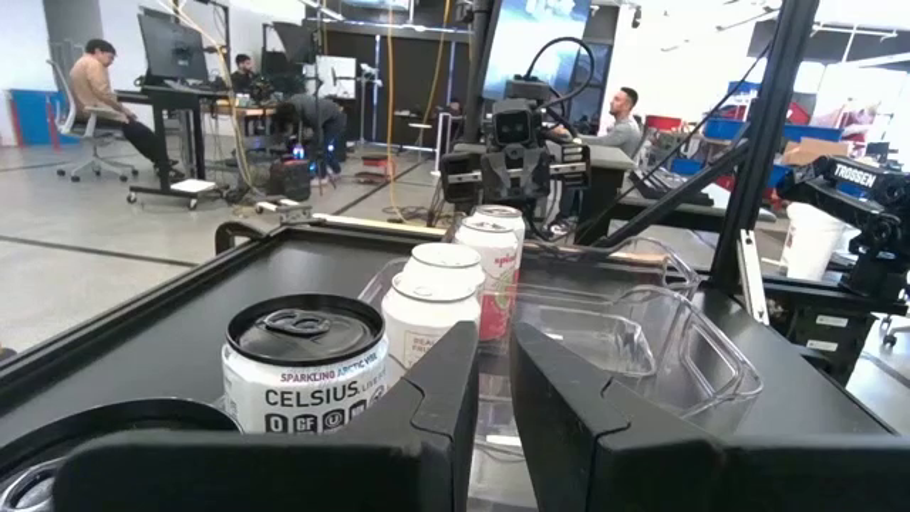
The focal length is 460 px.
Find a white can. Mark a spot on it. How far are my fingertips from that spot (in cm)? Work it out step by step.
Where the fingertips would meet: pixel (501, 340), depth ≈ 11.0 cm
White can: pixel (304, 350), depth ≈ 15.3 cm
Ahead = object depth - fingertip depth = 15.3 - 11.0 = 4.3 cm
Right of the fingertips ≈ -6.1 cm
Down from the fingertips ≈ 1.1 cm
Straight-line distance = √(ahead² + right² + down²) = √(4.3² + (-6.1)² + 1.1²) = 7.5 cm
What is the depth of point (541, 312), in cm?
60.4
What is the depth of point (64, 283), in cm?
261.1
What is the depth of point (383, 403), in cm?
6.4
